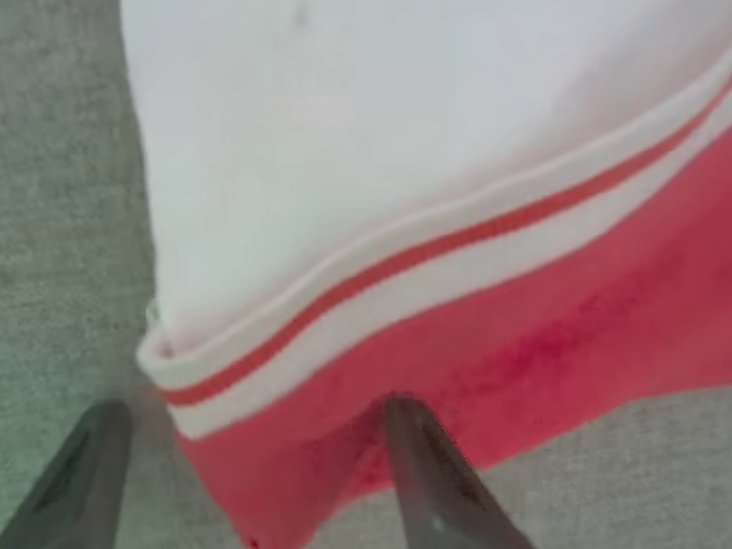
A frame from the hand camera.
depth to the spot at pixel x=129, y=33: 8cm
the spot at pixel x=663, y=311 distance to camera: 12cm
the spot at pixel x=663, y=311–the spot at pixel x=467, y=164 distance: 5cm
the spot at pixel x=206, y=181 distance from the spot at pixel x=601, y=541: 10cm
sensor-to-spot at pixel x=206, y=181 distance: 8cm
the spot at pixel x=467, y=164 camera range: 9cm
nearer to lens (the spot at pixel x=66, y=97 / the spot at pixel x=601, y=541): the spot at pixel x=66, y=97
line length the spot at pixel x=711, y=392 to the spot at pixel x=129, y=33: 12cm
